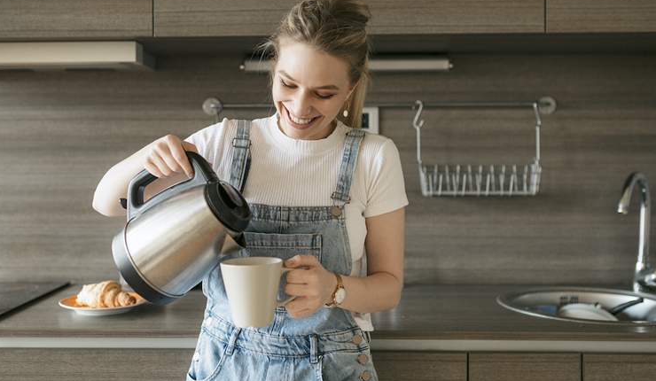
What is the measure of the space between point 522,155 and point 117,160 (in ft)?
4.02

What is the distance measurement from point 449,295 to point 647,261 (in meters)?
0.58

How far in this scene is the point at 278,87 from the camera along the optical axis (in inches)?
45.5

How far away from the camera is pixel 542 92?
2.03 m

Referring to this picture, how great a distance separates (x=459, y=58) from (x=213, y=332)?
117 cm

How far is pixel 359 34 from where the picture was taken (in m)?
1.19

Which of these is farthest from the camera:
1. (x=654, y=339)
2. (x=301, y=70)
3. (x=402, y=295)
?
(x=402, y=295)

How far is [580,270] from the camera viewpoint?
205 cm

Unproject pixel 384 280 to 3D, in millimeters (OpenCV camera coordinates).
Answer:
(103, 165, 1238)

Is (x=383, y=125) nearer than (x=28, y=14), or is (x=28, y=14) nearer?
(x=28, y=14)

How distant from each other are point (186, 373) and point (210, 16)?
0.87 meters

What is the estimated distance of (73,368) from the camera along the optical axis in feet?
4.98

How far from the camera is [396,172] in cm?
129

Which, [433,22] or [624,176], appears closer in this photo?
[433,22]

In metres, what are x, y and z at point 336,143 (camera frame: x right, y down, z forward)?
(0.02, -0.09, 1.30)

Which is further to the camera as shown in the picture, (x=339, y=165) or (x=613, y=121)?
(x=613, y=121)

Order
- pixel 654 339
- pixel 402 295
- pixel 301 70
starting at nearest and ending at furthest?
pixel 301 70, pixel 654 339, pixel 402 295

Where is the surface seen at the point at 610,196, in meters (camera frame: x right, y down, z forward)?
(0.85, 0.02, 2.05)

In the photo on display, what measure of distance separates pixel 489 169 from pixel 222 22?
2.95ft

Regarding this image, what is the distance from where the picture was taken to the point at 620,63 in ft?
6.64

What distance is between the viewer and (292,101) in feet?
3.77

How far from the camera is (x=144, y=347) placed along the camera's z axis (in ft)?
4.95

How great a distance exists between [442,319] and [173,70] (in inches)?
43.0
